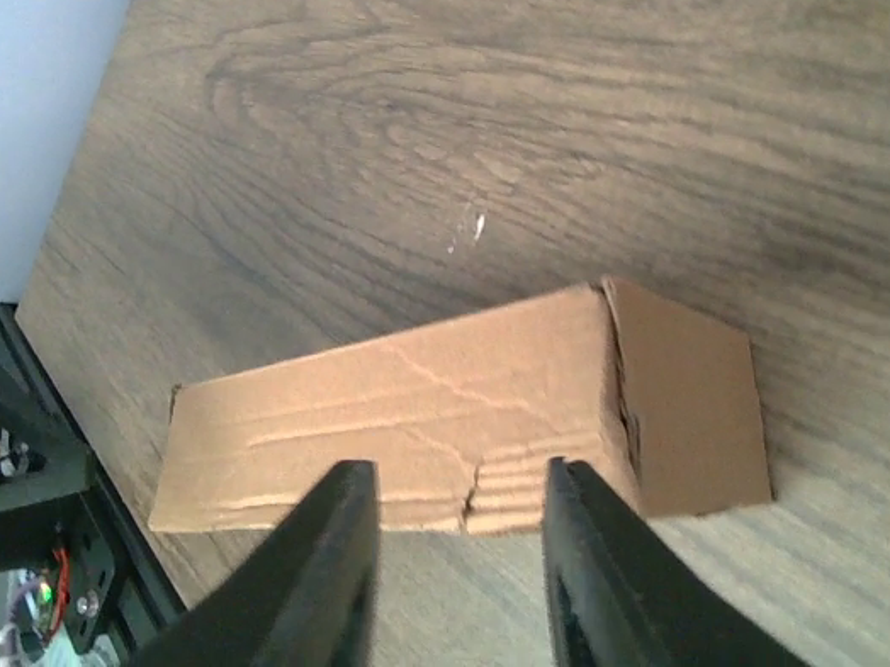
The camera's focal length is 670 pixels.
Ignoring sideways offset, the box at column 607, row 374 is ahead of the fingertips along the gripper's axis by 1.6 inches.
To line up with the box at column 607, row 374, the gripper must shift right.
